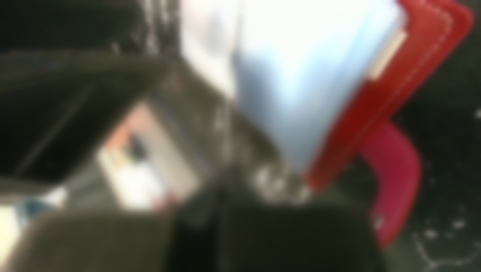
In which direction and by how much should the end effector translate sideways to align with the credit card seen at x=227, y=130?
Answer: Left by 0.3 cm.
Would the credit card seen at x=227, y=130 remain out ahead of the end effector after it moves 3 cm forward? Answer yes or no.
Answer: Yes.
